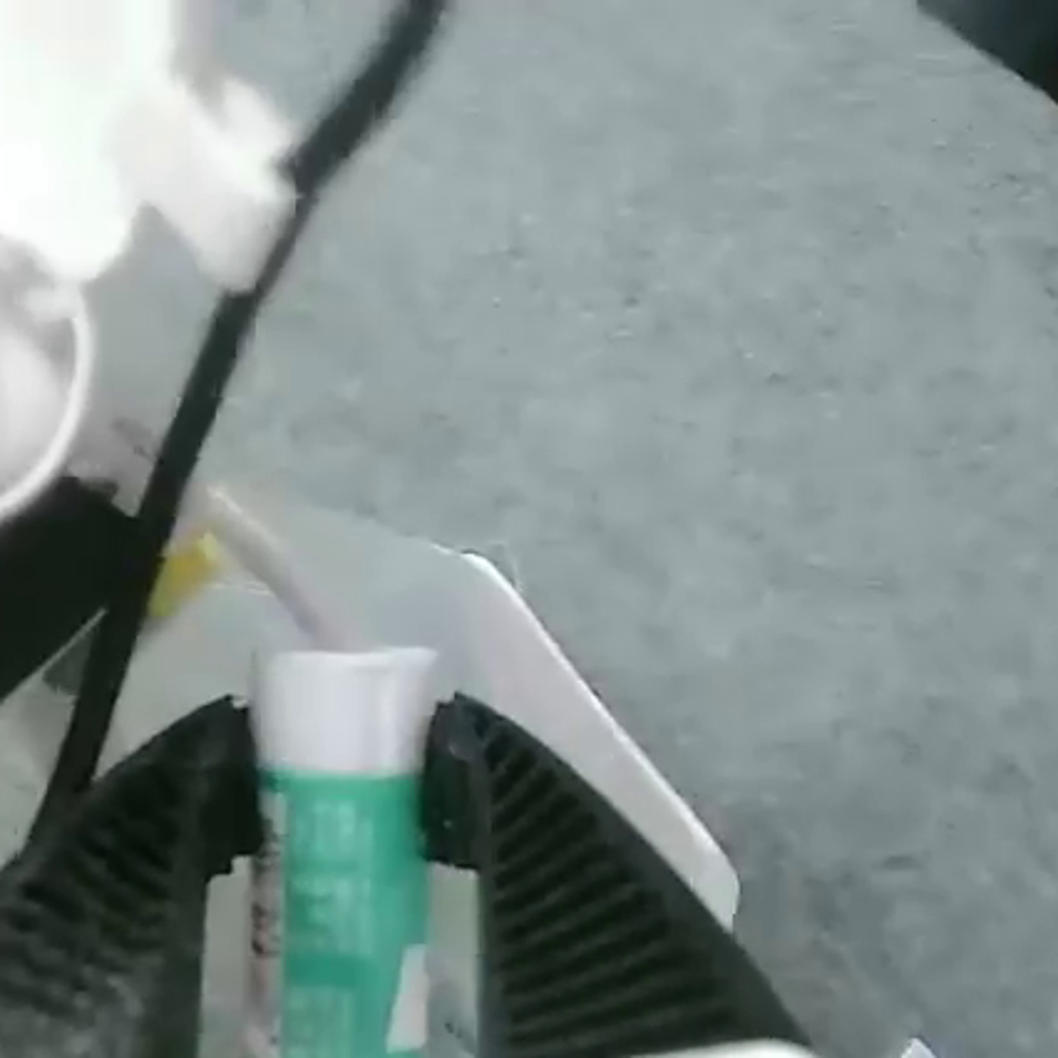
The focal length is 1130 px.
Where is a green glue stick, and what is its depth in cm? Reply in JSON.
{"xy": [334, 1036], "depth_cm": 12.2}
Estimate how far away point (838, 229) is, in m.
0.412
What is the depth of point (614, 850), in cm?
10.6
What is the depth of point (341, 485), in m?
0.368
